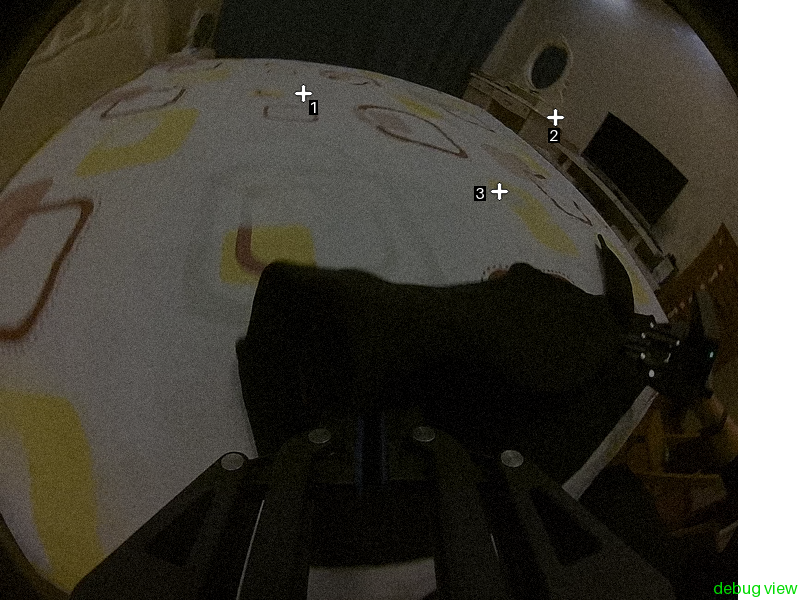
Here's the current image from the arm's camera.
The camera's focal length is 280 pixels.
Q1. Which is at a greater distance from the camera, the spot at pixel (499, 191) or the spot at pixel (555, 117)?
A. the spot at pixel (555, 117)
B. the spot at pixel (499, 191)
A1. A

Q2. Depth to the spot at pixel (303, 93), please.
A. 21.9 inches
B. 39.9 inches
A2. A

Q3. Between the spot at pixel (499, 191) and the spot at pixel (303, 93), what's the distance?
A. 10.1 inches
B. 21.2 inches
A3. B

